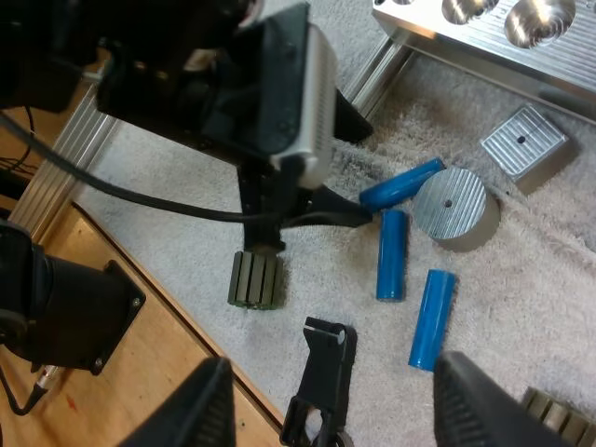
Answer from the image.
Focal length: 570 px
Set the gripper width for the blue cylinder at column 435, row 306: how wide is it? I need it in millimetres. Somewhere near 18 mm.
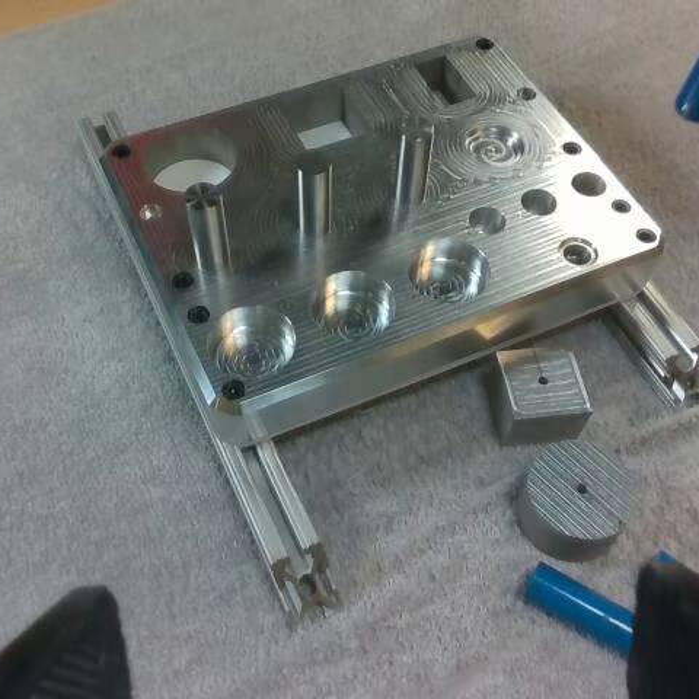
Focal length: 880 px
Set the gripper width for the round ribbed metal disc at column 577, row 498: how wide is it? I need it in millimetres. Somewhere near 45 mm.
